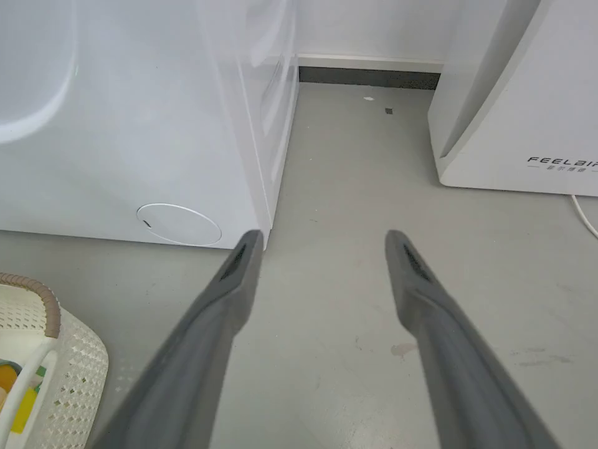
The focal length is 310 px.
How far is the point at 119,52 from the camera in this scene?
0.757 ft

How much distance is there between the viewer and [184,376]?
2.49 inches

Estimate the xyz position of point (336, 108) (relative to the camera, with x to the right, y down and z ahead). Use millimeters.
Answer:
(91, -284, 741)

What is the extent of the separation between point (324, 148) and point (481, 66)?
0.328 meters

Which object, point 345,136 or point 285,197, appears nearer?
point 285,197

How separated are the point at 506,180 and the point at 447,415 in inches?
22.98

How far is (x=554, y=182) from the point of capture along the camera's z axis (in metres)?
0.510

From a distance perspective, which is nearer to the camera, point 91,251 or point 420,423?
point 420,423

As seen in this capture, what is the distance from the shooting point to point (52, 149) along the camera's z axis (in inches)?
13.12

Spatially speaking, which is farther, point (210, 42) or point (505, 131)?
point (505, 131)

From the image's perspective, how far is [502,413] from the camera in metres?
0.054

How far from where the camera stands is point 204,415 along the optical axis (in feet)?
0.208

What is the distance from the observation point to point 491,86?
41.5 cm

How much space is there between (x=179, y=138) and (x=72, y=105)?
9.3cm

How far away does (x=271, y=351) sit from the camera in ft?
1.393

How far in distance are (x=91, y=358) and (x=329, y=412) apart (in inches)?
11.50

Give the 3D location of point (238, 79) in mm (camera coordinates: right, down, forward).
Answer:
(-57, -135, 288)
